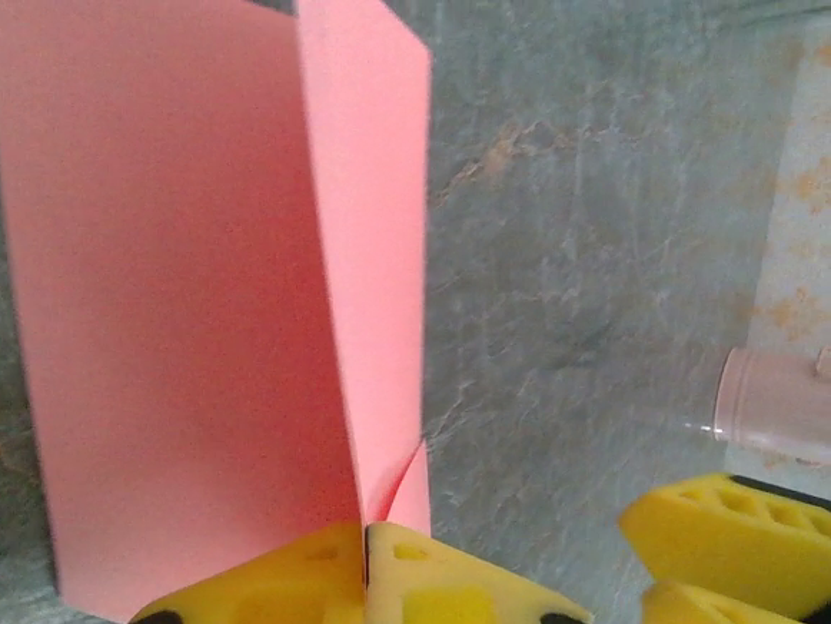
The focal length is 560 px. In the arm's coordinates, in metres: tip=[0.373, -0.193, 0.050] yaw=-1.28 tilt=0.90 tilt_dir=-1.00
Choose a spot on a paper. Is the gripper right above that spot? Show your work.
Paper: at (209, 432)
Spot straight below the gripper: (254, 495)
Offset right in the image ≈ -0.007 m
Offset up in the image ≈ 0.016 m
Image right, in the arm's axes = (cos(yaw), sin(yaw)) = (cos(-1.28), sin(-1.28)) = (0.287, -0.958)
Image up, in the arm's axes = (-sin(yaw), cos(yaw)) = (0.958, 0.287)
Move = offset right * image right + offset up * image up = -0.007 * (0.287, -0.958) + 0.016 * (0.958, 0.287) = (0.013, 0.011) m
New position = tip + move = (0.373, -0.193) + (0.013, 0.011) = (0.386, -0.182) m
Distance to move = sqrt(0.013^2 + 0.011^2) = 0.017 m
Lined up (within 0.02 m)? 0.017 < 0.02, so yes
